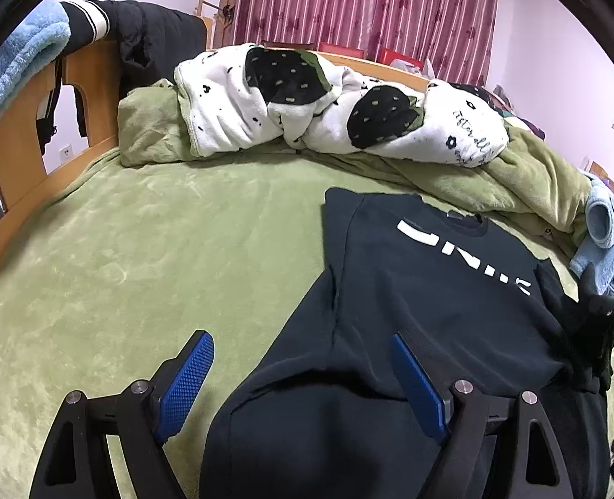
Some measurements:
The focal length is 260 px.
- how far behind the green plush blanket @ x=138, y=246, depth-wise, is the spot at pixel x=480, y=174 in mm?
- 193 millimetres
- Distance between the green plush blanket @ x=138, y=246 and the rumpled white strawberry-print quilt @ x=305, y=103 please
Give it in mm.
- 352 millimetres
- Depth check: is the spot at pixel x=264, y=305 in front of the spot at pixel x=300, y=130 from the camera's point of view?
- yes
